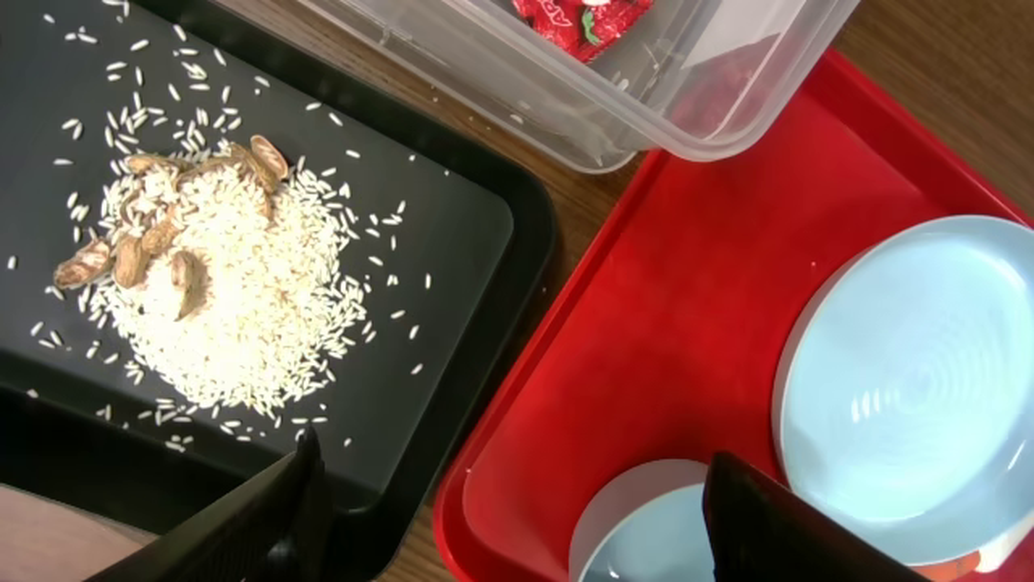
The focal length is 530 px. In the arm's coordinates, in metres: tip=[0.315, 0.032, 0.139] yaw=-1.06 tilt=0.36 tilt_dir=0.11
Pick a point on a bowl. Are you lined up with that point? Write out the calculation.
Bowl: at (640, 542)
Going straight down, the gripper lands at: (469, 328)
Offset right in the picture ≈ 0.088 m
Offset up in the picture ≈ -0.115 m
Picture right, in the arm's axes = (cos(yaw), sin(yaw)) = (cos(-1.06), sin(-1.06)) = (0.489, -0.872)
Picture up, in the arm's axes = (-sin(yaw), cos(yaw)) = (0.872, 0.489)
Move = offset right × picture right + offset up × picture up = 0.088 × (0.489, -0.872) + (-0.115) × (0.872, 0.489) = (-0.057, -0.133) m
Goal = tip + move = (0.315, 0.032) + (-0.057, -0.133) = (0.258, -0.101) m
Distance to move = √((-0.057)² + (-0.133)²) = 0.145 m
Lined up (within 0.02 m)? 0.145 ≥ 0.02, so no
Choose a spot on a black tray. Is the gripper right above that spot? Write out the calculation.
Black tray: at (102, 468)
Going straight down, the gripper lands at: (469, 328)
Offset right in the picture ≈ -0.148 m
Offset up in the picture ≈ -0.052 m
Picture right, in the arm's axes = (cos(yaw), sin(yaw)) = (cos(-1.06), sin(-1.06)) = (0.489, -0.872)
Picture up, in the arm's axes = (-sin(yaw), cos(yaw)) = (0.872, 0.489)
Move = offset right × picture right + offset up × picture up = -0.148 × (0.489, -0.872) + (-0.052) × (0.872, 0.489) = (-0.118, 0.104) m
Goal = tip + move = (0.315, 0.032) + (-0.118, 0.104) = (0.197, 0.136) m
Distance to move = √((-0.118)² + 0.104²) = 0.157 m
Lined up (within 0.02 m)? 0.157 ≥ 0.02, so no
